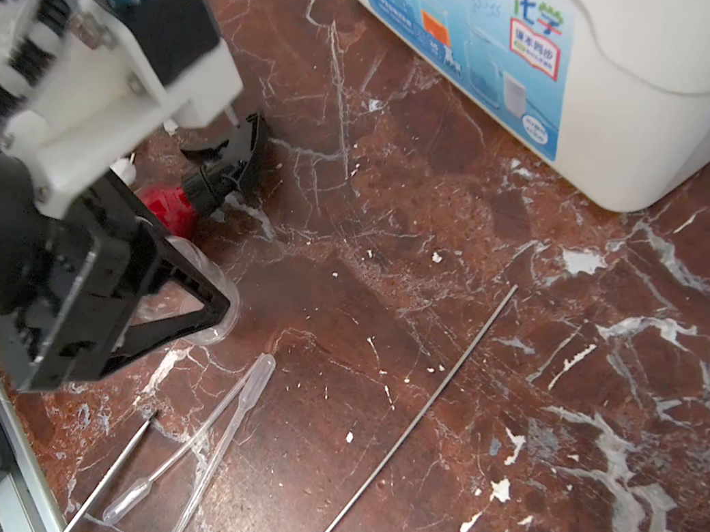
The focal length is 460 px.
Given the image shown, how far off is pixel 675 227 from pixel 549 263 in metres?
0.06

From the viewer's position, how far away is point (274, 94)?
37.9 centimetres

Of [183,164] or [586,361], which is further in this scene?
[183,164]

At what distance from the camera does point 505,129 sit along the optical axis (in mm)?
313

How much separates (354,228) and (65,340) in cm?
19.2

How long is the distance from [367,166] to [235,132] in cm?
10.3

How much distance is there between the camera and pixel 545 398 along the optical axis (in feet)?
0.80

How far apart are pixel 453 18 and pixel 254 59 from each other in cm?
19.8

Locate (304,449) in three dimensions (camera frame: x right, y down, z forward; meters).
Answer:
(-0.031, 0.103, 0.264)

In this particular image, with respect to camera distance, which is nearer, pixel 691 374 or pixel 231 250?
pixel 691 374

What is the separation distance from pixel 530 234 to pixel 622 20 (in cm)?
13.0

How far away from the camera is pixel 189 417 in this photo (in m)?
0.29

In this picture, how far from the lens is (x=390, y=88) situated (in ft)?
1.15

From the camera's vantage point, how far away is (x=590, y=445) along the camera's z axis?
23.2 cm

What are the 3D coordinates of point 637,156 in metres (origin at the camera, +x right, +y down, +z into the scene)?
(0.121, -0.043, 0.216)

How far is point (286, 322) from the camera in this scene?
11.77 inches

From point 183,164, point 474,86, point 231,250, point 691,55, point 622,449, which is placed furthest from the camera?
point 183,164

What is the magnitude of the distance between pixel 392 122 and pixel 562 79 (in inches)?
5.47

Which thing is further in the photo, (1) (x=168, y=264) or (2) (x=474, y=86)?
(2) (x=474, y=86)

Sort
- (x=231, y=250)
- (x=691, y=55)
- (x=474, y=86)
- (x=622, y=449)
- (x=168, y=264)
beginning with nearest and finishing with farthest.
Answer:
(x=691, y=55), (x=168, y=264), (x=622, y=449), (x=474, y=86), (x=231, y=250)

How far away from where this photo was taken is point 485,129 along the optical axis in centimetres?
31.6

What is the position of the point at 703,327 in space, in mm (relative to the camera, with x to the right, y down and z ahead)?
(170, 30, 241)

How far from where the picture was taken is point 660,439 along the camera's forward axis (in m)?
0.23
